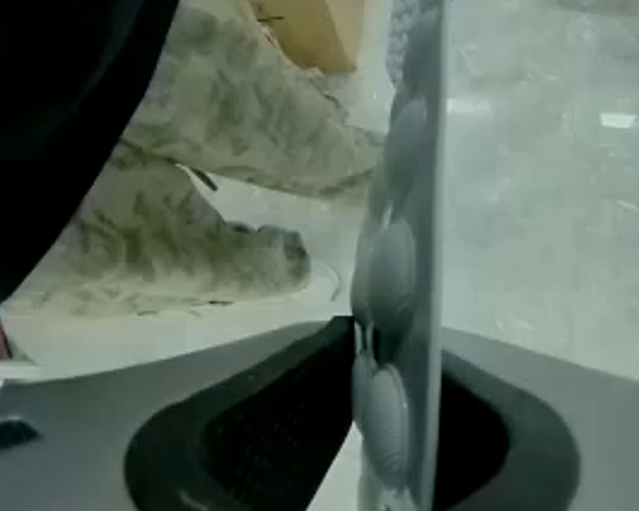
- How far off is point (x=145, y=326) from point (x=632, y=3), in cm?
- 213.8 cm.
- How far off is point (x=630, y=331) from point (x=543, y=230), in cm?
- 36.5 cm.
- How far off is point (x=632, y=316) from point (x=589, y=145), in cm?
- 51.0 cm.
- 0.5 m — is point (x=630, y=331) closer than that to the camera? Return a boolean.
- False
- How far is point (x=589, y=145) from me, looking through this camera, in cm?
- 88.5 cm.
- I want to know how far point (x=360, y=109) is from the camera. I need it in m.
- 1.133 m.
